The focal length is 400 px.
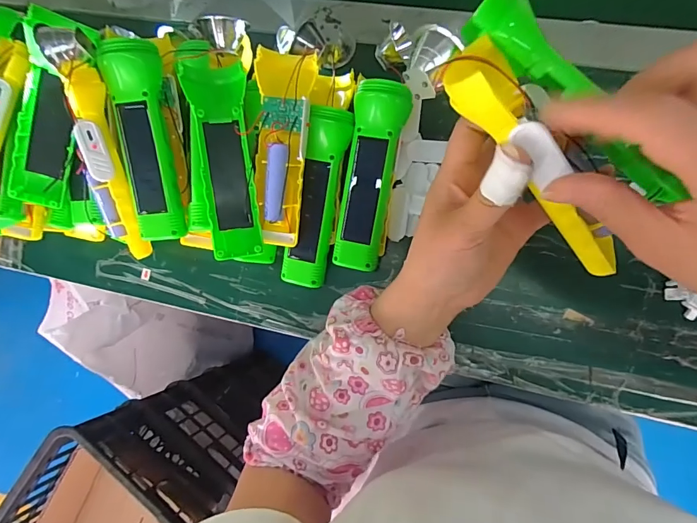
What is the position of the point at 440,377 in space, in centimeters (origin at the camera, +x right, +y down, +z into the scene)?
(6.5, 8.3, 28.5)

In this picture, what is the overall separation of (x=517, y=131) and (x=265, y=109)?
0.208m

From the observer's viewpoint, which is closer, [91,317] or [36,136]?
[36,136]

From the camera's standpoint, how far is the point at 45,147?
371 mm

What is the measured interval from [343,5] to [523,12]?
26.4 cm

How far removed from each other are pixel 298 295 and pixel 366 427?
0.143 m

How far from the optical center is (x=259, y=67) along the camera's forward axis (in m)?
0.327

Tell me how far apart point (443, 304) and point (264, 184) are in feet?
0.591

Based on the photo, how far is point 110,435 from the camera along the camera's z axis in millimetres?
569

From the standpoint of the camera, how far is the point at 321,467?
0.330 m

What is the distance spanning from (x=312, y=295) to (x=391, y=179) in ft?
0.447

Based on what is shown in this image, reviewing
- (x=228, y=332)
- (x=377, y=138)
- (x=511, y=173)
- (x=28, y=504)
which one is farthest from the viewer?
(x=228, y=332)

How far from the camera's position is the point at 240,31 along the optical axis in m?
0.346

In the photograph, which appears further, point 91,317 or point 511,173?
point 91,317

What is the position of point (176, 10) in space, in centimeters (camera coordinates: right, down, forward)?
(-18.2, -26.6, 42.4)

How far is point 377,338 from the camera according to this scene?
0.281m

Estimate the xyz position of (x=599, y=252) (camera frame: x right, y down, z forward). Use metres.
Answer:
(0.156, -0.005, 0.249)

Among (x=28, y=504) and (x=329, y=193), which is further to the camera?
(x=28, y=504)

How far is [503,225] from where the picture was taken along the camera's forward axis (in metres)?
0.267

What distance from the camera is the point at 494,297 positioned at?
37.8cm

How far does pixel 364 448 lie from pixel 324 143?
0.262 m

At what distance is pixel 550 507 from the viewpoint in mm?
233

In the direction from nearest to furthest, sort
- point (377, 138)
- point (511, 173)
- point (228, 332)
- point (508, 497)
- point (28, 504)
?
point (511, 173) < point (508, 497) < point (377, 138) < point (28, 504) < point (228, 332)
